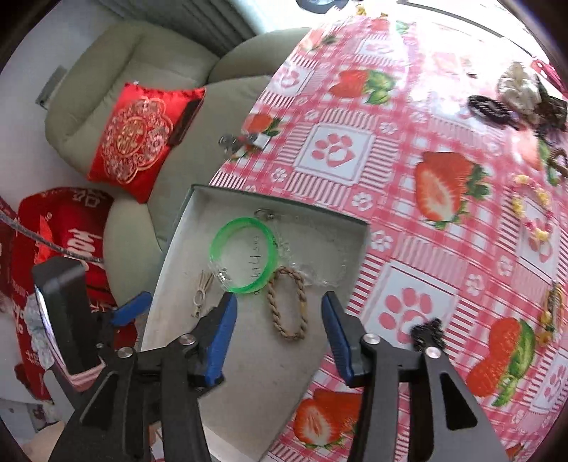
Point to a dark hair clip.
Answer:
[488, 108]

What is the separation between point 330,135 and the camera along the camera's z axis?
0.217 metres

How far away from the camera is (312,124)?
23.2 cm

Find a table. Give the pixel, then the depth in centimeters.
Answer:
(408, 220), 16.3 centimeters

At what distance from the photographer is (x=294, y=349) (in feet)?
0.575

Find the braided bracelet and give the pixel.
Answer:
(287, 304)

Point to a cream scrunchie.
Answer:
(518, 89)

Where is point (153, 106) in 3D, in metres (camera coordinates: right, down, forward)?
(-0.408, -0.445, 0.526)

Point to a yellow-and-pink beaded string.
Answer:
(534, 213)

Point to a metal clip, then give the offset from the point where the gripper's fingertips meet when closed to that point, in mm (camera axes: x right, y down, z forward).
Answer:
(241,142), offset (-51, -174, 146)

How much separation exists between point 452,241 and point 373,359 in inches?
5.64

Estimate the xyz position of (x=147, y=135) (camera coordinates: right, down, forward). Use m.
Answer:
(-0.407, -0.333, 0.533)

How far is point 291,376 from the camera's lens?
170 mm

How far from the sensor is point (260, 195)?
0.198 m

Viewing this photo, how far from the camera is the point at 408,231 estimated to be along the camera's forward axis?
0.530 ft

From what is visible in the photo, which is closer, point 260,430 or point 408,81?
point 260,430

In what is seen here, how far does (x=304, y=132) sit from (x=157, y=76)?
777mm

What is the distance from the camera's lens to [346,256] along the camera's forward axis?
0.175m

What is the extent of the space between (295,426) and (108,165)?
0.848 metres

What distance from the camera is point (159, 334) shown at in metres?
0.249

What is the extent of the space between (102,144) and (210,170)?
1.796 ft

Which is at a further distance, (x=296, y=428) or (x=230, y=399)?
(x=230, y=399)

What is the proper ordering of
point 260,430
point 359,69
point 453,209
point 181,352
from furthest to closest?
point 359,69, point 260,430, point 453,209, point 181,352
